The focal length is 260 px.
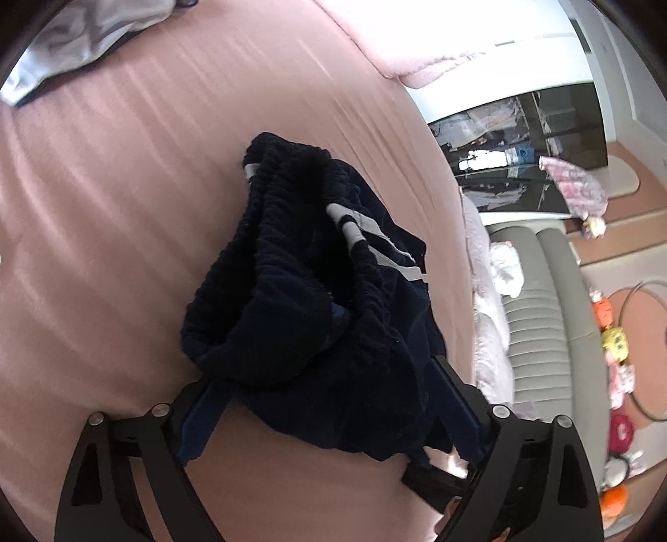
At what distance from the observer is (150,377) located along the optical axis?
0.087 m

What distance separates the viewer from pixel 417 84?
632 millimetres

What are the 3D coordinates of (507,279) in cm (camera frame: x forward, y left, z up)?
(91.3, -76.6, 1.4)

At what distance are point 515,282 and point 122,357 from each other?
1214 millimetres

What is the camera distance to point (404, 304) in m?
0.129

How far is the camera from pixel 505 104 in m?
1.146

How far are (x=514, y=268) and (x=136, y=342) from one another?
1206mm

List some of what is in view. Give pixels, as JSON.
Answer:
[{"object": "navy shorts", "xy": [317, 292]}]

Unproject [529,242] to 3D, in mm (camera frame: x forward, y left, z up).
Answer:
(1004, -1015, 209)

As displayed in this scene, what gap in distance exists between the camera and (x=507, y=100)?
1109mm

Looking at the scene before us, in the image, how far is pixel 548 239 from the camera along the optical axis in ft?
3.208

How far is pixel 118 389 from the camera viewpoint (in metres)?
0.074

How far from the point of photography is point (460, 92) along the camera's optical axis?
3.952 ft
